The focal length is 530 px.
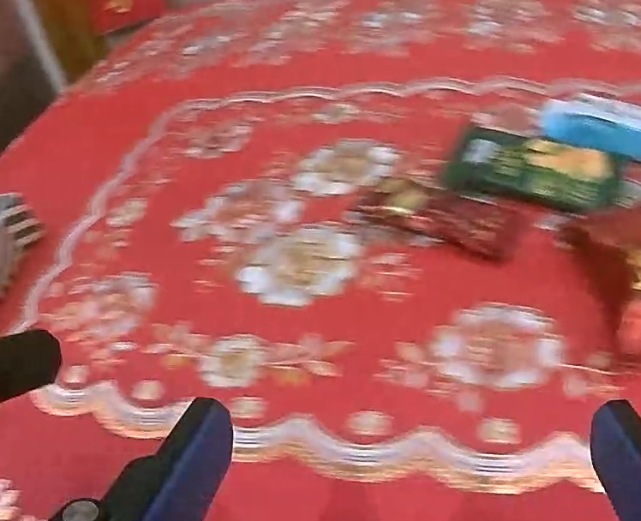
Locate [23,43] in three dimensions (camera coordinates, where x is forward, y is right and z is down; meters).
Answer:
(0.703, -0.493, -0.341)

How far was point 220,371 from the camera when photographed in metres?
0.23

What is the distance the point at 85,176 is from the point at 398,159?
252mm

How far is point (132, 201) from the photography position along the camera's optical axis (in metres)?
0.34

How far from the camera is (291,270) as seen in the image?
25.9 centimetres

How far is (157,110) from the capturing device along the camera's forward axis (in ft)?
1.44

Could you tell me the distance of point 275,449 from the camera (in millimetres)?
194

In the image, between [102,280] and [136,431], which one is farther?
[102,280]

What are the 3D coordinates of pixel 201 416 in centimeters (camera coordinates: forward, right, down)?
(10.6, -2.6, 3.2)

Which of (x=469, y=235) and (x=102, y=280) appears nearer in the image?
(x=469, y=235)

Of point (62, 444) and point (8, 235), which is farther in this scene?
point (8, 235)

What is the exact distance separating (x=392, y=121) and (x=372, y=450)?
0.22 metres

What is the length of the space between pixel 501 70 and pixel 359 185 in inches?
6.14

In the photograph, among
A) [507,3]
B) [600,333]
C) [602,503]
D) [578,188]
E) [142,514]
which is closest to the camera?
[142,514]

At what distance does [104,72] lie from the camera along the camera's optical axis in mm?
573

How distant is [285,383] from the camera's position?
0.21 metres

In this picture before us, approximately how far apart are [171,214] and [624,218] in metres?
0.25

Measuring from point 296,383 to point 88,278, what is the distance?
16.0 cm

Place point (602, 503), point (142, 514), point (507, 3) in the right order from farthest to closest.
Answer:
point (507, 3)
point (602, 503)
point (142, 514)

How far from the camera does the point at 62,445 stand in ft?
0.72

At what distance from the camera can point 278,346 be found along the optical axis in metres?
0.23

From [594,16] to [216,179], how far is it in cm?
35.7

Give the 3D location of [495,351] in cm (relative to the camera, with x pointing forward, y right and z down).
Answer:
(19.9, 6.9, 3.6)
